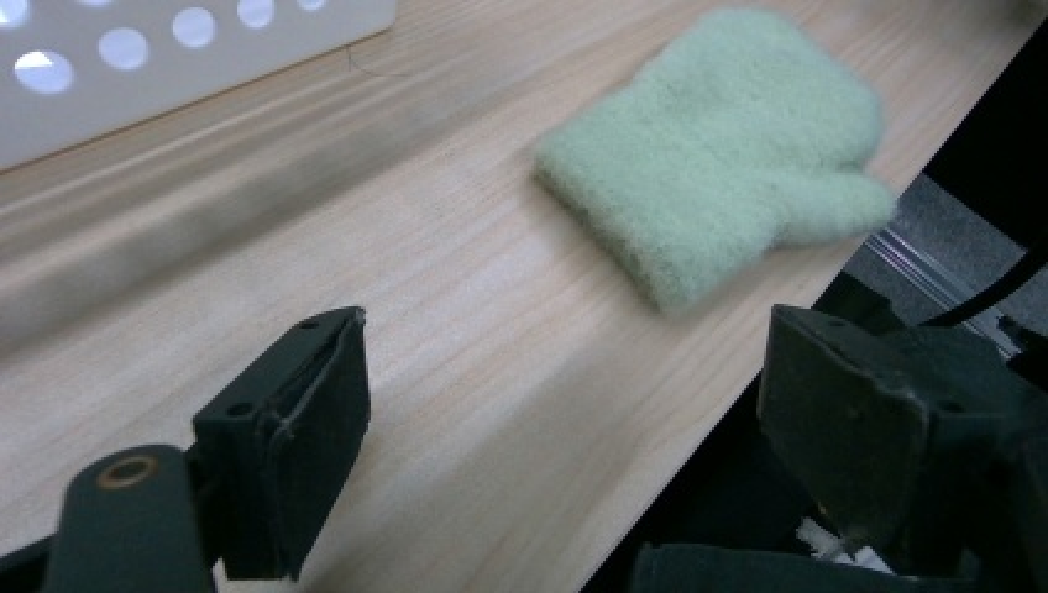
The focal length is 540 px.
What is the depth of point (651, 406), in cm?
12.8
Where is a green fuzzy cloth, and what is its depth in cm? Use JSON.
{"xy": [703, 166], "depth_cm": 16.1}
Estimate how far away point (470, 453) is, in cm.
11.3
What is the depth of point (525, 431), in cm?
11.8
